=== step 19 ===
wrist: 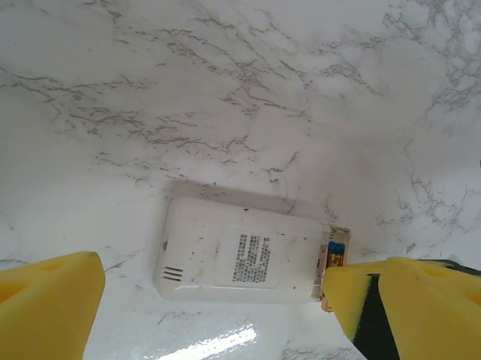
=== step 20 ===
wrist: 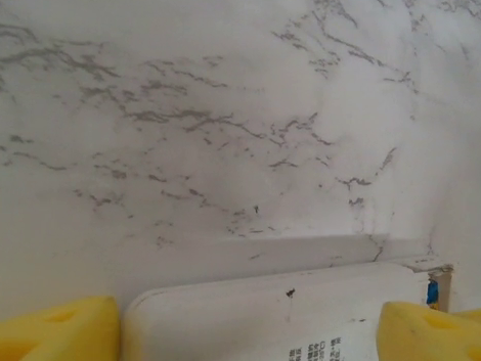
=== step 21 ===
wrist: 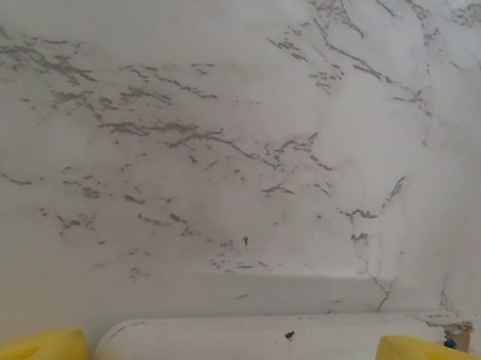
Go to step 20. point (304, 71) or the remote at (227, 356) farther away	Point (304, 71)
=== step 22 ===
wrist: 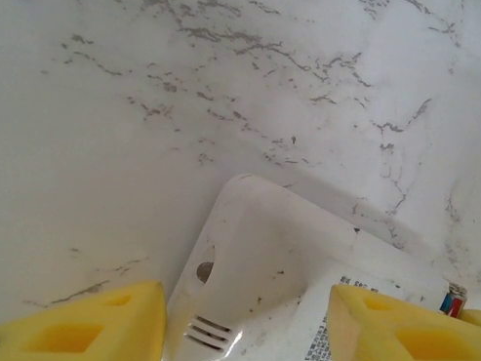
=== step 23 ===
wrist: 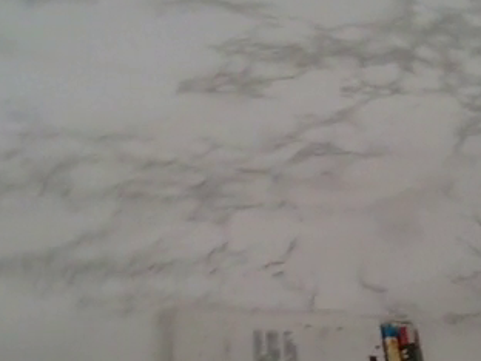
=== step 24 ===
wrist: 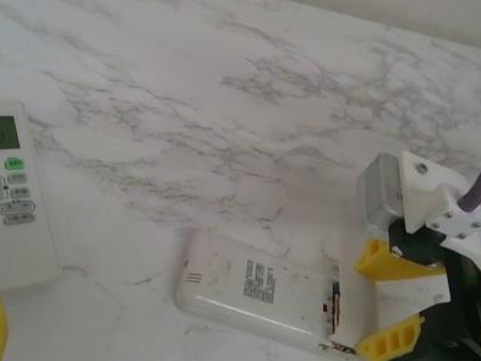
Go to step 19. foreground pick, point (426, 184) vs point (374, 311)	Point (374, 311)
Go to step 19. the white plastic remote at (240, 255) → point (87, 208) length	8.1 centimetres
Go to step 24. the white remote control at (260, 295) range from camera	30.1 centimetres
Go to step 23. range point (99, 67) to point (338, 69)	17.0 centimetres
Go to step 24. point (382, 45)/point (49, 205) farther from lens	Point (382, 45)
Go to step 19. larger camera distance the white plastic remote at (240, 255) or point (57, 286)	The white plastic remote at (240, 255)
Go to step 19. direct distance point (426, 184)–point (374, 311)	17.7 centimetres
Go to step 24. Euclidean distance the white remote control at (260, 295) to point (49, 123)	18.6 centimetres
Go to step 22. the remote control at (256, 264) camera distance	9.1 centimetres
